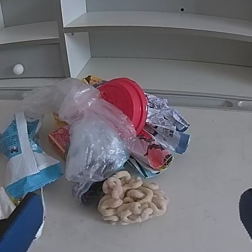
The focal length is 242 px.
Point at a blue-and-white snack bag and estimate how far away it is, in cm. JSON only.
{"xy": [24, 156], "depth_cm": 25.4}
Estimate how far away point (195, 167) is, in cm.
31.7
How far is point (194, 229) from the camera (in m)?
0.243
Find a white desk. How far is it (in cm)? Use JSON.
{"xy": [239, 169], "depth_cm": 31.0}
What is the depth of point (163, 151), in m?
0.297
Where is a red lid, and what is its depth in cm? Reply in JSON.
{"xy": [125, 102], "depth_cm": 29.6}
